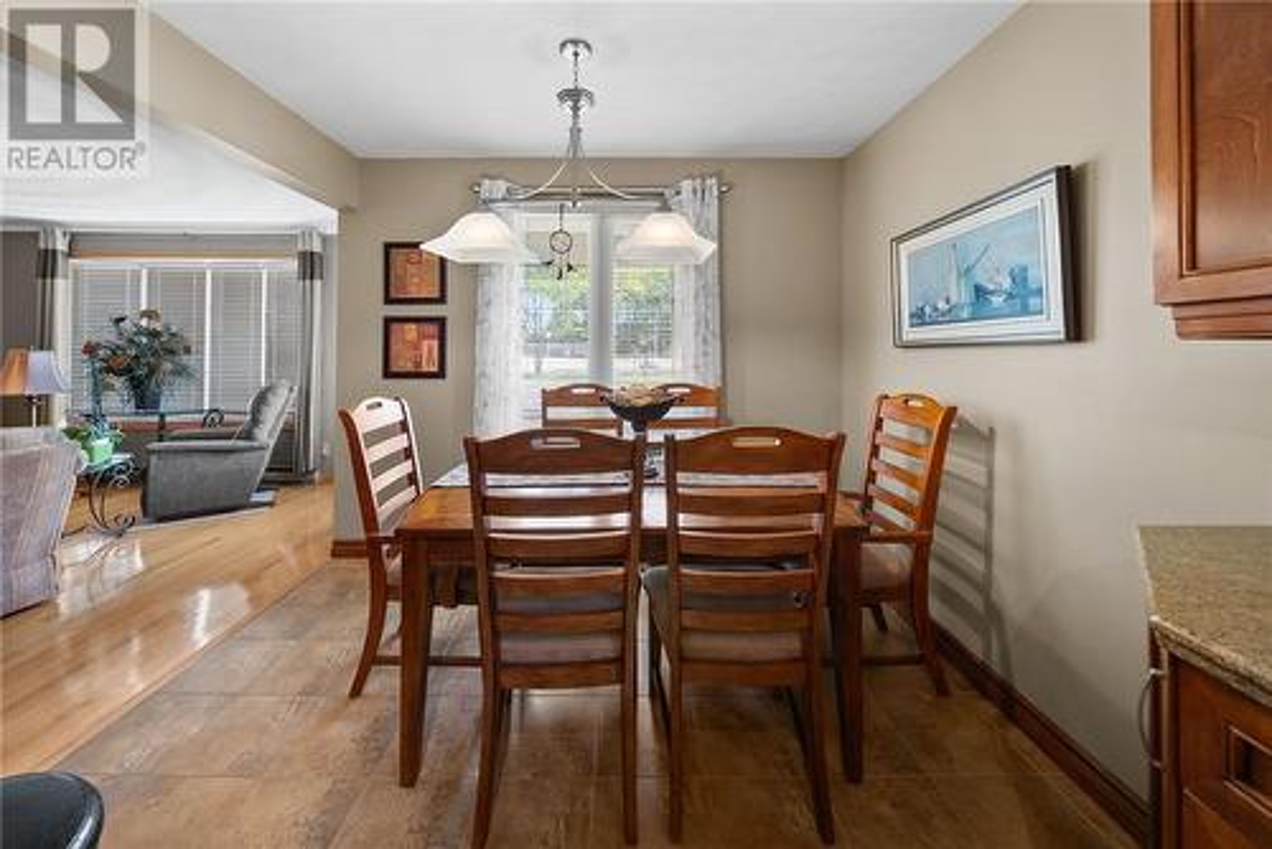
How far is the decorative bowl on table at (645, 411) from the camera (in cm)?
244.3
